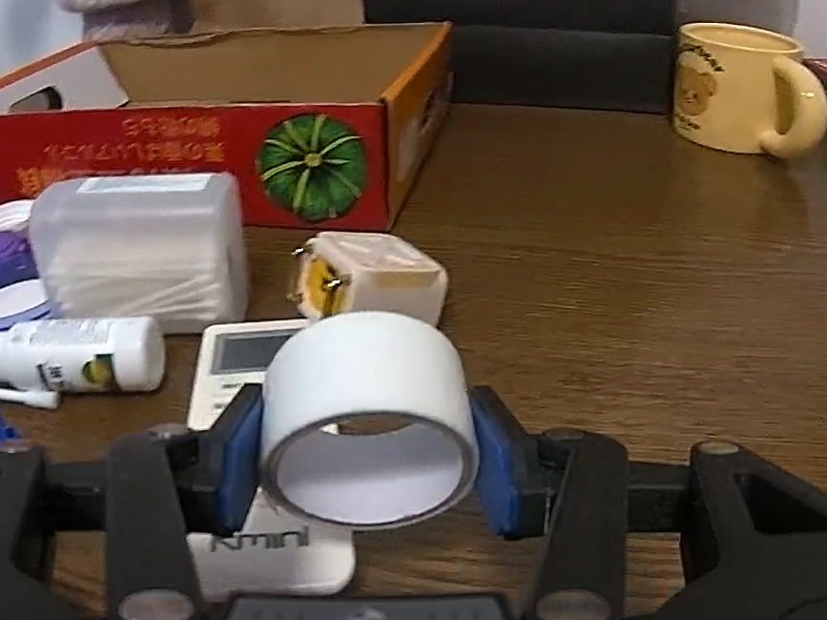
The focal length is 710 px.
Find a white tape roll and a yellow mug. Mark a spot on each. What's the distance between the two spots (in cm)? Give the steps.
White tape roll: pixel (367, 404), depth ≈ 11.5 cm
Yellow mug: pixel (739, 99), depth ≈ 43.6 cm
Difference in the image plane ≈ 28.1 cm
Depth difference = 43.6 - 11.5 = 32.1 cm
Straight-line distance = √(difference in the image plane² + depth difference²) = √(28.1² + 32.1²) = 42.7 cm
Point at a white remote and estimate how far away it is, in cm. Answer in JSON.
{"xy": [243, 357], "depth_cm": 25.5}
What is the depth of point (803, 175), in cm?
41.1
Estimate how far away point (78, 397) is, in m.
0.260
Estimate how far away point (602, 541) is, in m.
0.068
